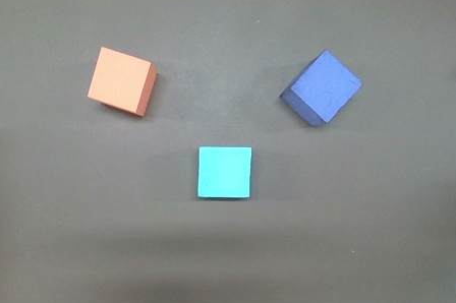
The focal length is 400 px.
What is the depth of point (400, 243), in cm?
52.5
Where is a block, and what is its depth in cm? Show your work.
Location: (124, 77)
Edge pixels: (94, 72), (151, 90)
Span in pixels = √((151 − 94)² + (90 − 72)²) = 60 px
Physical span ≈ 7.1 cm
Depth = focal length × physical span ÷ span in pixels = 400 × 7.1 ÷ 60 = 47.3 cm
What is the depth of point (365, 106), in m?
0.504
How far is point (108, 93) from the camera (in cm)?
45.3
